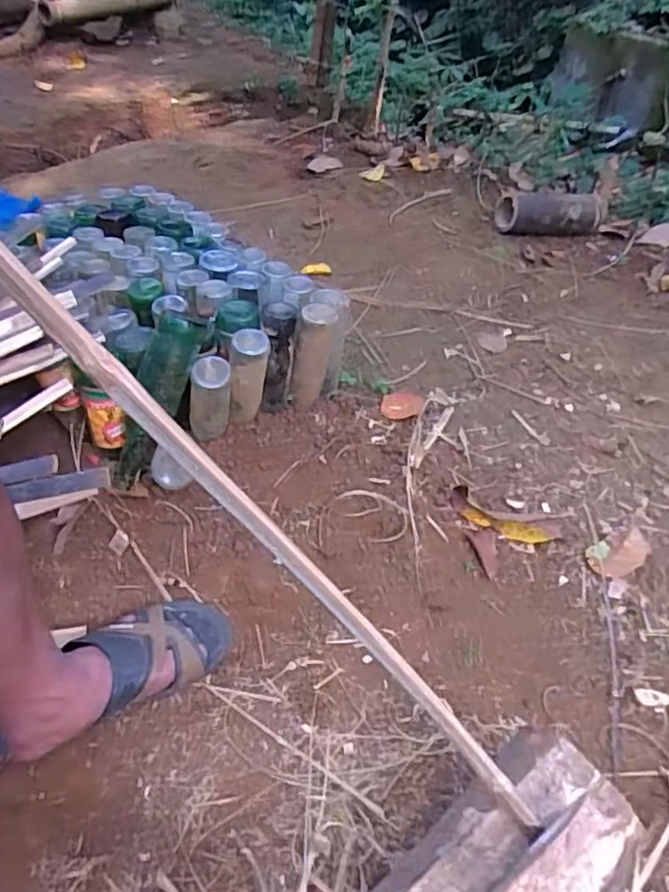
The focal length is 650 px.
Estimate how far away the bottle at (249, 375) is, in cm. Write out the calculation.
Endpoints: (249, 328), (249, 423)
True span ≈ 15.0 cm
Apparent span = 423 - 328 = 95 px
Depth = focal length · true span / apparent span = 650 · 15.0 / 95 = 102.6 cm
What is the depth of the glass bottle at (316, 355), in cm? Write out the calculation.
Endpoints: (320, 302), (305, 408)
True span ≈ 17.9 cm
Apparent span = √((320 - 305)² + (408 - 302)²) = 107 px
Depth = focal length · true span / apparent span = 650 · 17.9 / 107 = 108.7 cm
